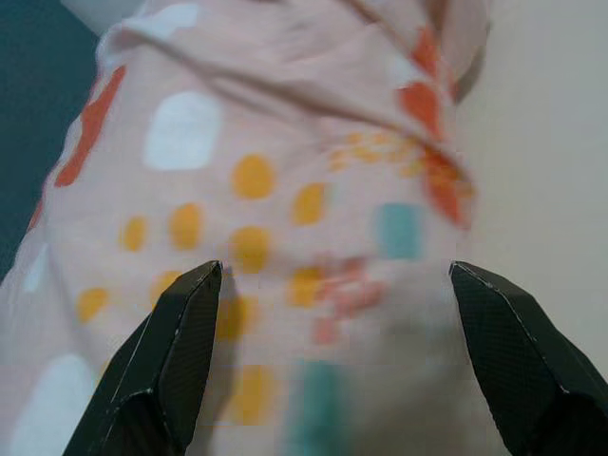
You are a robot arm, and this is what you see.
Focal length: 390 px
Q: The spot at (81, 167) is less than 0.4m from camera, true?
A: yes
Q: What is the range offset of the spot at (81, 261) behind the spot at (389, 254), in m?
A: 0.028m
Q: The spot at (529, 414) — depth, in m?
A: 0.072m
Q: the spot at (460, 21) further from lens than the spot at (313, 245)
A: yes
